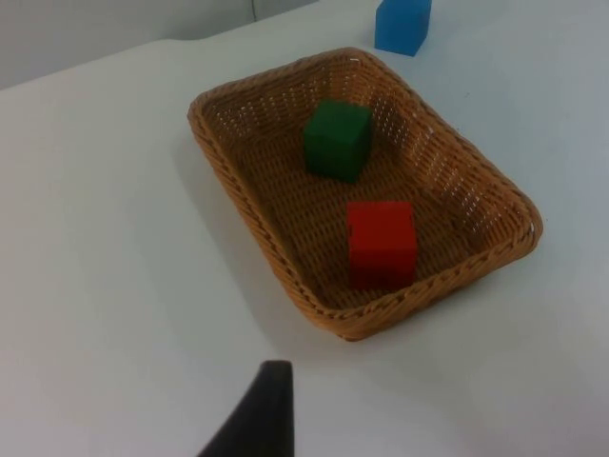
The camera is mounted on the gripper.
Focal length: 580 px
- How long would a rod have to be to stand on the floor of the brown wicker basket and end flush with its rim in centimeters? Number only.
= 6
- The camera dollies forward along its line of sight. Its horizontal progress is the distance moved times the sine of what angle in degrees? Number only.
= 41
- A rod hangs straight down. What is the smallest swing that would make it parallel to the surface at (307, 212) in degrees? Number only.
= 90
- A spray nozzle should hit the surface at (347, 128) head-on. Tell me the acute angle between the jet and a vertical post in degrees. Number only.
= 0
